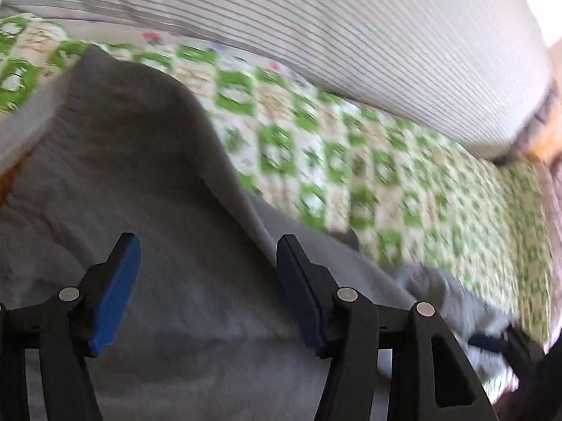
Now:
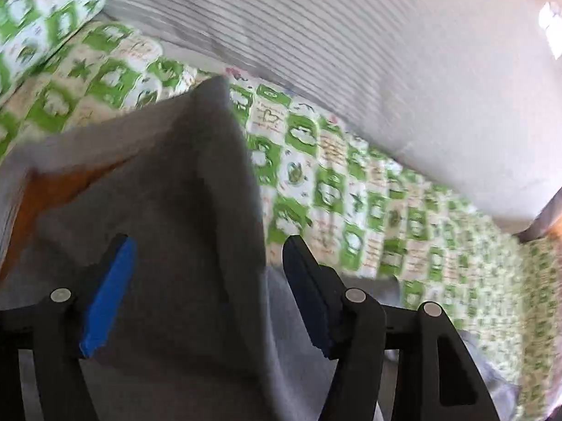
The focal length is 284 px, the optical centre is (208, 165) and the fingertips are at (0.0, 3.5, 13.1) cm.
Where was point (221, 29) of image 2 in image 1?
out of view
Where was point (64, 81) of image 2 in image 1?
out of view
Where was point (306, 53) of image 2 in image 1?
[231, 1]
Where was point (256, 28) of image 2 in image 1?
out of view
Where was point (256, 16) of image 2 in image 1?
out of view
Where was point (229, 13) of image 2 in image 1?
out of view
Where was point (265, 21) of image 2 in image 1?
out of view
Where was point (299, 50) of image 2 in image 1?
out of view
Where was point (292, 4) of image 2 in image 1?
out of view
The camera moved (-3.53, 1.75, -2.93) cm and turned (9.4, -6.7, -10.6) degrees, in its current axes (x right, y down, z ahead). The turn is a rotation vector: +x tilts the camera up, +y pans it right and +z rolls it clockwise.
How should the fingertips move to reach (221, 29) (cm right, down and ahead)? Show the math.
Match in image 1: out of view, so can't triangulate
Estimated depth ≈ 31.1 cm
Right of the camera ≈ 1.6 cm
Down from the camera ≈ -16.2 cm
From the fingertips = (right, down, depth) - fingertips = (1.6, -16.2, 31.1) - (0.0, 3.5, 13.1) = (1.6, -19.7, 18.0) cm
Between the fingers? no
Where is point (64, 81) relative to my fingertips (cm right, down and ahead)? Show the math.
Match in image 1: out of view, so can't triangulate
Estimated depth ≈ 22.9 cm
Right of the camera ≈ -13.3 cm
Down from the camera ≈ -7.7 cm
From the fingertips = (right, down, depth) - fingertips = (-13.3, -7.7, 22.9) - (0.0, 3.5, 13.1) = (-13.3, -11.2, 9.8) cm
Between the fingers? no
